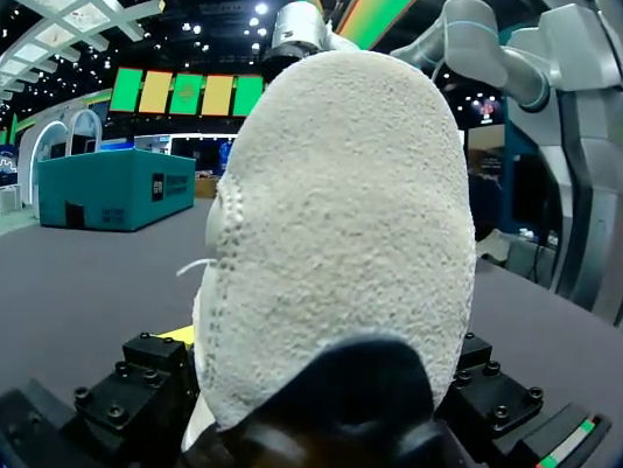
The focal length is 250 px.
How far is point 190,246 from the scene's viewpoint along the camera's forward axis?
0.312 meters

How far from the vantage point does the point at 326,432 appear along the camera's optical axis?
1.51 inches

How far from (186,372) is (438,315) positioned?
78mm

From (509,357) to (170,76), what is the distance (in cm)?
611.6

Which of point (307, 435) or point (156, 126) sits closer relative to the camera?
point (307, 435)

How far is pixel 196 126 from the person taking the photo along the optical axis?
4.384 meters

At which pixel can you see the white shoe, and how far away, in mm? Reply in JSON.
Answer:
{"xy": [337, 214], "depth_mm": 47}

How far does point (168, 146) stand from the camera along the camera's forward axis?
430.1cm

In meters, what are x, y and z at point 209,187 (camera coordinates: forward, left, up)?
(2.990, 1.329, 0.607)

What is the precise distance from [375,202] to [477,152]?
495.2cm

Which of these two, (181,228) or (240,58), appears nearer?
(181,228)

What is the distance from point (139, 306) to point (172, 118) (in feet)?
18.167

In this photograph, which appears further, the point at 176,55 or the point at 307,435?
the point at 176,55

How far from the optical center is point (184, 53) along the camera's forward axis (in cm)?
386.7

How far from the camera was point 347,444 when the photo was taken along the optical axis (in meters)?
0.036

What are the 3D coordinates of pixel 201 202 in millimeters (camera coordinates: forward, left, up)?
(791, 381, 109)

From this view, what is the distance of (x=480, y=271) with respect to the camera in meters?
0.303

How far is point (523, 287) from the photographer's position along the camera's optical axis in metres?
0.237
